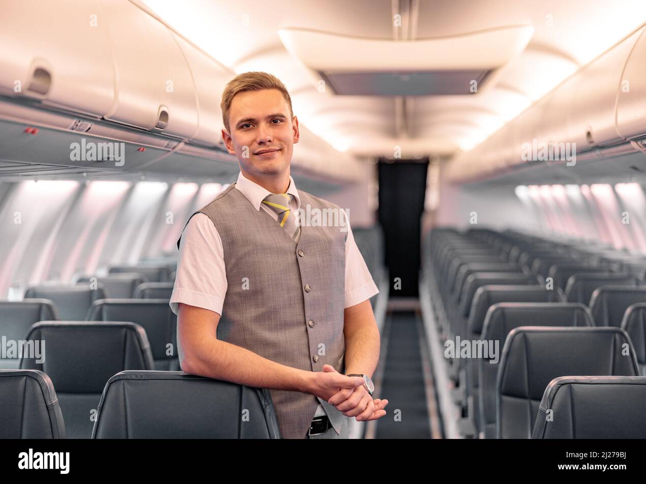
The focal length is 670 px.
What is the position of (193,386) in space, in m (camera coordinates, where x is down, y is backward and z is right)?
(0.43, -2.02, -0.39)

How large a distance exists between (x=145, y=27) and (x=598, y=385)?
278 centimetres

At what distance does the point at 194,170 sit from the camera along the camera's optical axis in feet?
19.4

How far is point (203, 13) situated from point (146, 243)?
714 centimetres

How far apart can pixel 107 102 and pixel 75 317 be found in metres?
2.60

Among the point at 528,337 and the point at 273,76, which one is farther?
the point at 528,337

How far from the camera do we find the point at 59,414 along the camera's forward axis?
2077 mm

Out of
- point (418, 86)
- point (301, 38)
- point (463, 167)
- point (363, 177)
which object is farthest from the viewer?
point (363, 177)

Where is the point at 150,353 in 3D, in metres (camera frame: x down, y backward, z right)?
(0.53, -3.18, -0.82)

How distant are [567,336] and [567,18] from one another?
2838 mm

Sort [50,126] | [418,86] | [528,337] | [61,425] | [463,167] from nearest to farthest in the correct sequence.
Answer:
1. [61,425]
2. [50,126]
3. [528,337]
4. [418,86]
5. [463,167]

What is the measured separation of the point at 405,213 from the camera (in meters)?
17.8

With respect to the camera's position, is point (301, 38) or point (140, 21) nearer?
point (140, 21)

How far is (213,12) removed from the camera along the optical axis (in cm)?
459

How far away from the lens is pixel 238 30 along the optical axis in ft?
16.5

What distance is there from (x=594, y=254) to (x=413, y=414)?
12.9 feet

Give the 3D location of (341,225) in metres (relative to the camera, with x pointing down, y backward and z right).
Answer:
(-0.06, -2.28, 0.06)

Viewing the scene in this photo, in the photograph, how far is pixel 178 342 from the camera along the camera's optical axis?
200cm

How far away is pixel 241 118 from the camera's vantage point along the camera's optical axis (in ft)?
6.86

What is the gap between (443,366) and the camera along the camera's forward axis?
832 cm

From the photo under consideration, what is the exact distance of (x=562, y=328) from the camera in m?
3.23

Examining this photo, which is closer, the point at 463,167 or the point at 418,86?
the point at 418,86

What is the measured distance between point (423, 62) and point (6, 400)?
15.9ft
